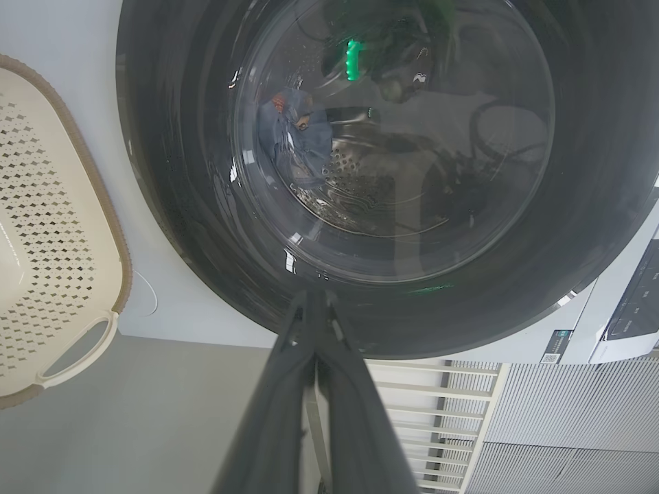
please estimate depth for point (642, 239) About 32 cm.
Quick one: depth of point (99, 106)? About 33 cm.
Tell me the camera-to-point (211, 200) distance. About 34 cm.
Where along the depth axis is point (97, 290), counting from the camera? About 41 cm.
